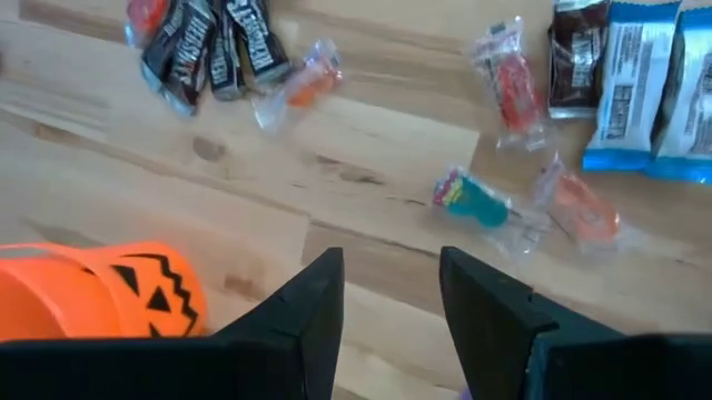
(1) Find the gripper displacement, left-right and up-down in the camera view, that aligns it with the dark brown candy @ (x=576, y=32).
A) right: 11 cm, then down: 7 cm
B) right: 11 cm, then up: 7 cm
C) left: 11 cm, then up: 7 cm
D) left: 11 cm, then down: 7 cm
Solution: B
(2) Along the line the hand is pointing, how far ahead of the fingertips does the dark brown candy @ (x=576, y=32) lie?
A) 20 cm
B) 8 cm
C) 13 cm
D) 31 cm
Solution: C
